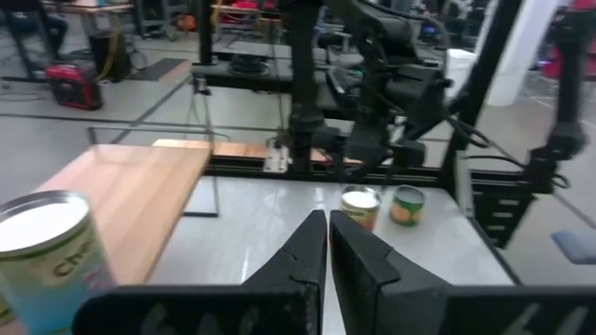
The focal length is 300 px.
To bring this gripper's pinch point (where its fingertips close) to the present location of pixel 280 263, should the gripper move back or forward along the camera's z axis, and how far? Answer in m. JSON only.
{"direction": "back", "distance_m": 0.043}

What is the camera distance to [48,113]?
9.539 feet

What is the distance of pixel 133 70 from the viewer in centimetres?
424.0

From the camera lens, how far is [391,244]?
0.557 metres

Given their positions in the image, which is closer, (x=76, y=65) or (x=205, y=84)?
(x=205, y=84)

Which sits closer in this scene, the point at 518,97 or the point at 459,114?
the point at 459,114

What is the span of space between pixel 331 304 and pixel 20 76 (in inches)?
190.35

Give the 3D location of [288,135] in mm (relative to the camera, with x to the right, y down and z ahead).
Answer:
(-28, -79, 682)

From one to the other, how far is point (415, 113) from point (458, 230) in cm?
32.0

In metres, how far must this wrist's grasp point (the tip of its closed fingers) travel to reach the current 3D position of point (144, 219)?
0.320

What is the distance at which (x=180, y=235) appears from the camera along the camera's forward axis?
0.541 meters

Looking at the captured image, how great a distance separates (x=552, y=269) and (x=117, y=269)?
2124 millimetres

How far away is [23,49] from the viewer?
336.5cm

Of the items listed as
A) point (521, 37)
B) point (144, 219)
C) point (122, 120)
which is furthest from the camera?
point (521, 37)

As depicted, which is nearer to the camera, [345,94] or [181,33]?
[345,94]

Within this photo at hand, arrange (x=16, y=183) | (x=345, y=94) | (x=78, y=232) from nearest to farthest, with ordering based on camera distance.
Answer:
(x=78, y=232), (x=345, y=94), (x=16, y=183)

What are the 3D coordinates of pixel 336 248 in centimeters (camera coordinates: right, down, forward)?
(1.0, 2.3, 8.9)

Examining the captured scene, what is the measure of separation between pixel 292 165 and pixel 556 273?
177.6 cm

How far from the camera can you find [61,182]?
408 millimetres

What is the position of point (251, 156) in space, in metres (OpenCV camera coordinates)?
(-0.125, -0.035, 0.775)

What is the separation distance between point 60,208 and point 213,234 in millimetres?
340

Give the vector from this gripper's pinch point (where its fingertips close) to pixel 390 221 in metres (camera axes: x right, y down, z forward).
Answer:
(0.172, 0.086, 0.503)

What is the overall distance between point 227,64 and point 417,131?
0.818m

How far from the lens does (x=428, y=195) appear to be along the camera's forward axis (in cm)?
70.3

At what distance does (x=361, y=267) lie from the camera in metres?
0.068

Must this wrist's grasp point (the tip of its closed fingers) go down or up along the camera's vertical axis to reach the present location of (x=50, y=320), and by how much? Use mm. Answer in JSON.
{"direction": "down", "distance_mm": 92}

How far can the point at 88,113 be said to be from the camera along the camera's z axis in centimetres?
301.5
